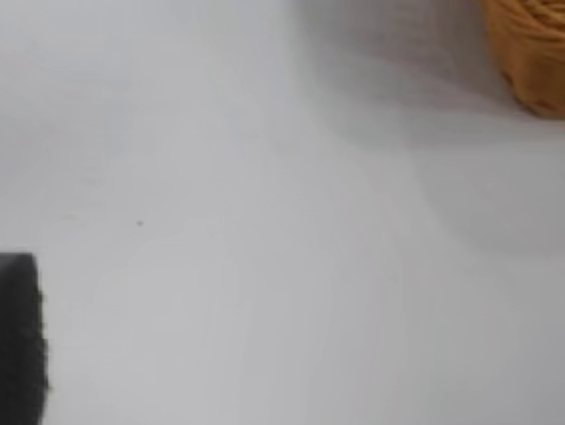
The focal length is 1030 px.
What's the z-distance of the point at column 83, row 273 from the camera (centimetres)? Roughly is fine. Around 41 cm.
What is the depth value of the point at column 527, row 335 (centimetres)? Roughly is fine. Around 41 cm.
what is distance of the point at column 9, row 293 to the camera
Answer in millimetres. Around 114 mm.
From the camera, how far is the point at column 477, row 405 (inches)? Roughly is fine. Around 15 in.
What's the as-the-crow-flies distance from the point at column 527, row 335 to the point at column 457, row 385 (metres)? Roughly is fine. Around 0.04 m.
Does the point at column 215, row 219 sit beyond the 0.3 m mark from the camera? Yes.
